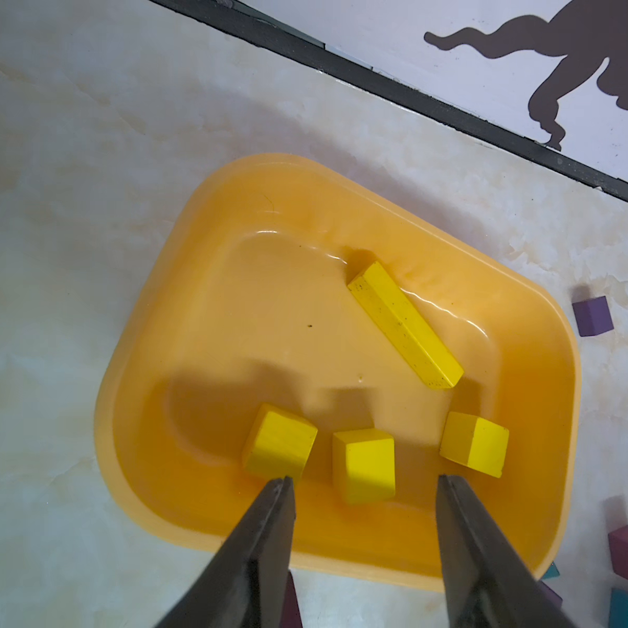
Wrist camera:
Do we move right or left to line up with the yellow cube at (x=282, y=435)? Left.
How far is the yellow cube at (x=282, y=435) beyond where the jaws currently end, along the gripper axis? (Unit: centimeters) 6.9 cm.
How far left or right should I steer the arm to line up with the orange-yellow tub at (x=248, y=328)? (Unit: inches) Left: 2.7 in.
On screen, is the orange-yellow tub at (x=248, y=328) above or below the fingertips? Above.
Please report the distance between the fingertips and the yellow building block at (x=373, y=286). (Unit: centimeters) 13.4 cm.
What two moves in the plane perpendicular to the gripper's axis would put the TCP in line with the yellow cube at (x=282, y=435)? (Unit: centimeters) Left: 4.1 cm; down: 5.0 cm.
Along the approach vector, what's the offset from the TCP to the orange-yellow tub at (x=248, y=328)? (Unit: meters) 0.117 m.
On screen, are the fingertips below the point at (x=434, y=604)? No.
